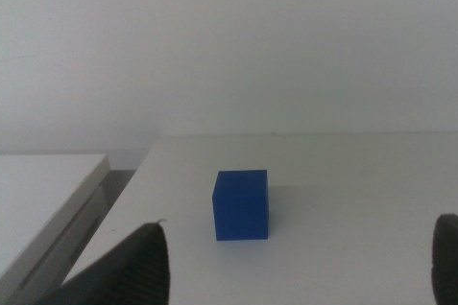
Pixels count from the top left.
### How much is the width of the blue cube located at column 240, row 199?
5.0 centimetres

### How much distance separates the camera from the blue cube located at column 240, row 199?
Roughly 40.4 centimetres from the viewpoint.

